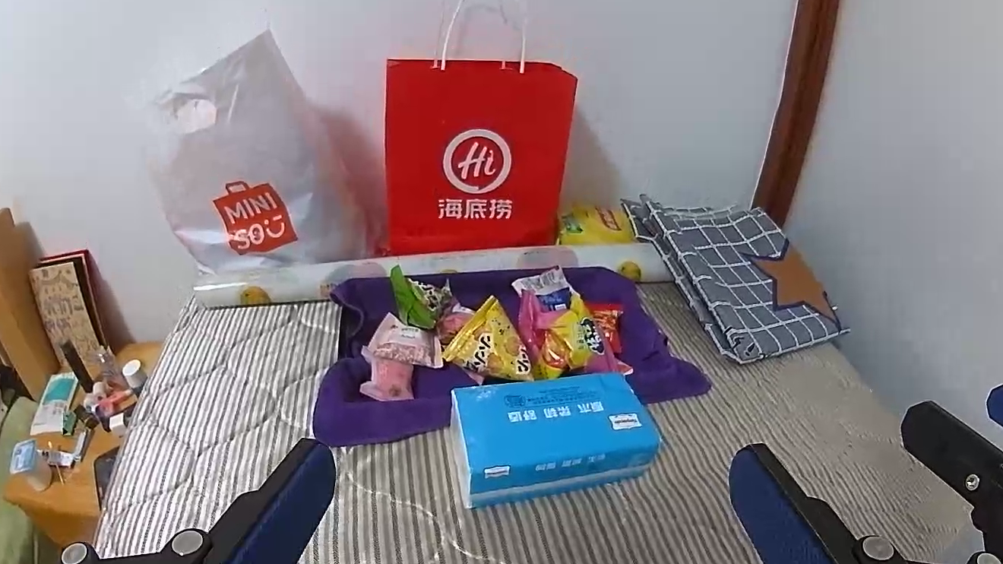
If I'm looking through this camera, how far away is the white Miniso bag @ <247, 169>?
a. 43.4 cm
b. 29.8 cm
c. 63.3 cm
a. 43.4 cm

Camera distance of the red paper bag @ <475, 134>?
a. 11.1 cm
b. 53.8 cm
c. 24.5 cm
b. 53.8 cm

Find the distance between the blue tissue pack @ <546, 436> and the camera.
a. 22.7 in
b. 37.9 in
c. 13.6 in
c. 13.6 in

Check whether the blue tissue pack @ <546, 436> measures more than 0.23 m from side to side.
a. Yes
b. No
b. No

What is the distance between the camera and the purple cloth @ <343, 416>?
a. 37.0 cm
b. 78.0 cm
a. 37.0 cm

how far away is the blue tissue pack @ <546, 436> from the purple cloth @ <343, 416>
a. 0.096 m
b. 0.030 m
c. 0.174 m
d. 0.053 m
c. 0.174 m

